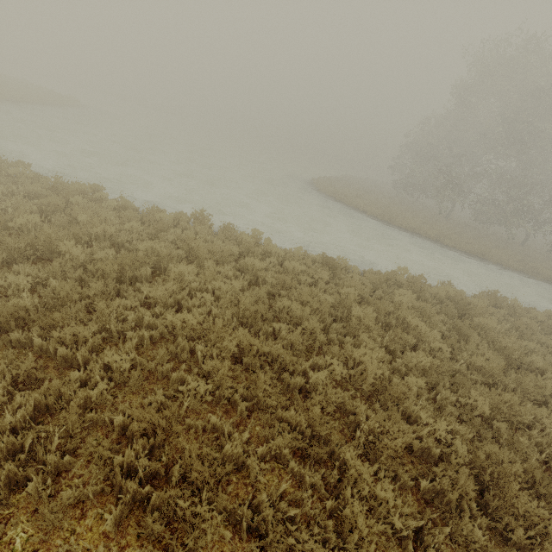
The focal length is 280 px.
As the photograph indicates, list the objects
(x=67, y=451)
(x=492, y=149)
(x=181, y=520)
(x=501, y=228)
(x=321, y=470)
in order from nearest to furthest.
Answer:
1. (x=181, y=520)
2. (x=67, y=451)
3. (x=321, y=470)
4. (x=492, y=149)
5. (x=501, y=228)

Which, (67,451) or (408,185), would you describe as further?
(408,185)

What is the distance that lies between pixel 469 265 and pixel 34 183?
22.1m

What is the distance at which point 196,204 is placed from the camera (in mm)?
13664

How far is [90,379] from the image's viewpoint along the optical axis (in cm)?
403

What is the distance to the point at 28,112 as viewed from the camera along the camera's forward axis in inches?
819

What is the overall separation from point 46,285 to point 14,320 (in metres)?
1.49

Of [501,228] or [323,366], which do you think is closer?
[323,366]

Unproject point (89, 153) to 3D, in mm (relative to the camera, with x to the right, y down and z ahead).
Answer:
(-11142, -7334, 16469)

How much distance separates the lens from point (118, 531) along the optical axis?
287cm

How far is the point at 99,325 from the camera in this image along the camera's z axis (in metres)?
4.81

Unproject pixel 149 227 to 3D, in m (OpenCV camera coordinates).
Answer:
(-3.80, -1.47, 8.30)

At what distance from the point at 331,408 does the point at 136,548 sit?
3.04 meters

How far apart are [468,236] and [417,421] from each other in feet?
85.5

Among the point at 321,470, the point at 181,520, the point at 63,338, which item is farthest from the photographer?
the point at 63,338

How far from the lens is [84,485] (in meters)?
3.12

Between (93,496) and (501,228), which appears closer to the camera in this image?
(93,496)

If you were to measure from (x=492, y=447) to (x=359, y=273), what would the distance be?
6.55 meters

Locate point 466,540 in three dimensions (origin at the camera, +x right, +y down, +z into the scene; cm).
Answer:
(246, 342, 357)

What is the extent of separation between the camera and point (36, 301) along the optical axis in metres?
4.85

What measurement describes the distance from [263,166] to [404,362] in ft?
95.8

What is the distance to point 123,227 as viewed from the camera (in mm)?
8102
